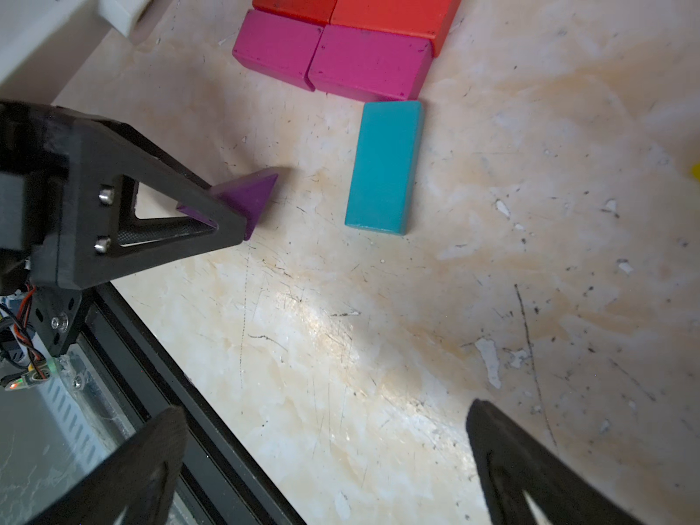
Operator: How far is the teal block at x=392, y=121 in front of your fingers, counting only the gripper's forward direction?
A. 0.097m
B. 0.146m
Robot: A
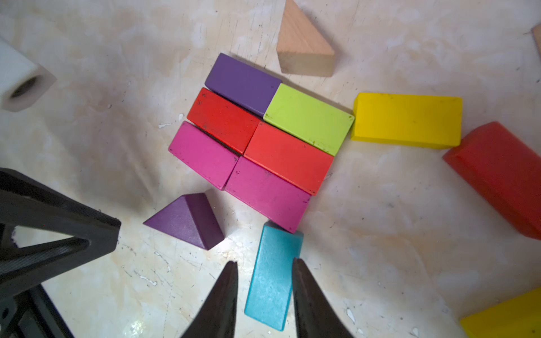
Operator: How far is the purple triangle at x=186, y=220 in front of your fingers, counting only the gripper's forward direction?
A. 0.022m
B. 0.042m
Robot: B
